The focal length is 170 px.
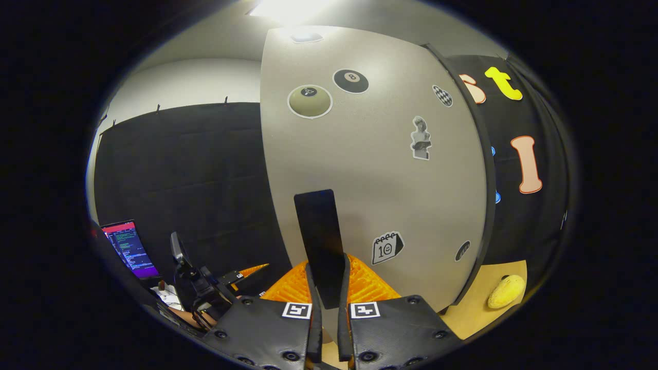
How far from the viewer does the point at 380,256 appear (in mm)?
162

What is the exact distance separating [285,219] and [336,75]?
19.5 centimetres

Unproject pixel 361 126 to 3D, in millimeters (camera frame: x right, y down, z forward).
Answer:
(33, -74, 158)

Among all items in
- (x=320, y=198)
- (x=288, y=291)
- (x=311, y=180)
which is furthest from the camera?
(x=311, y=180)

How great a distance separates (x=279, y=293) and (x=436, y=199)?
0.642 feet

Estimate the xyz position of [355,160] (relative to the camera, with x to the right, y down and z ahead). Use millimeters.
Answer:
(26, -32, 158)

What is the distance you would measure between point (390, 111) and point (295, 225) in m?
0.18

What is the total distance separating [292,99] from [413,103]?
0.497 feet

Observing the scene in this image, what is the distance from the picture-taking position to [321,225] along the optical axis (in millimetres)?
112

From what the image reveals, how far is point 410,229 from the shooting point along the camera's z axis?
0.551ft

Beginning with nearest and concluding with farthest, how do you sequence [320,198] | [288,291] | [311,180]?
[288,291], [320,198], [311,180]

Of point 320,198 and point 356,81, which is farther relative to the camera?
point 356,81

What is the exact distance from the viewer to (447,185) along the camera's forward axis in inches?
6.83

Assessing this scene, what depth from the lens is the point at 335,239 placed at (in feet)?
0.37

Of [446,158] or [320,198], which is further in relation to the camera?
[446,158]

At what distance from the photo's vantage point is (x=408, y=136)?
16.6cm

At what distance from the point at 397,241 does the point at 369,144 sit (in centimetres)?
12.4

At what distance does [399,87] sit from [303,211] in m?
0.21

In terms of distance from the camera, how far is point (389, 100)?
0.536 ft

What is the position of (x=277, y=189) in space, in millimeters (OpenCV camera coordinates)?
(-48, 0, 144)

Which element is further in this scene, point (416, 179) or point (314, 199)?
point (416, 179)

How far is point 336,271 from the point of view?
11.5 centimetres

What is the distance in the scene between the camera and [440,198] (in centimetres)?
17.2
